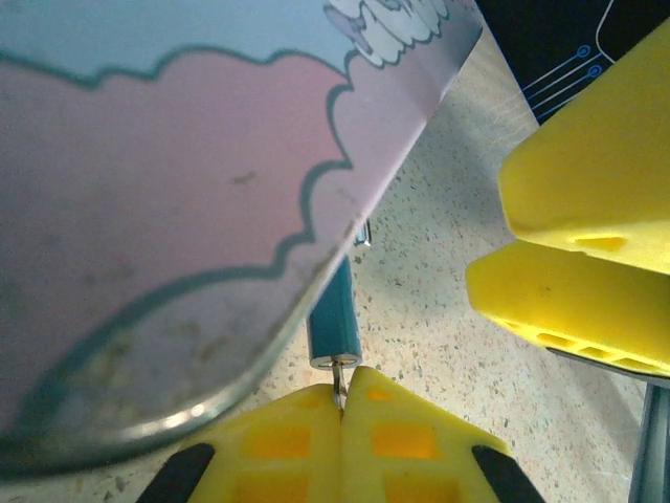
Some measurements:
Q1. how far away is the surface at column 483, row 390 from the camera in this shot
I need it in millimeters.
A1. About 195 millimeters.

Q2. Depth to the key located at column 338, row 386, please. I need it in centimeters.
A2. Maybe 8.4 centimeters.

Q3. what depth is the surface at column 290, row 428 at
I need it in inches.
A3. Estimated at 2.8 inches.

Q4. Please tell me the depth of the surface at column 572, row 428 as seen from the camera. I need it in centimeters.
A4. 25.2 centimeters.

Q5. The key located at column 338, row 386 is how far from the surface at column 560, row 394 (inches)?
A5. It comes to 9.3 inches.

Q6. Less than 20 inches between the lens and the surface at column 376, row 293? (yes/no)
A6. Yes

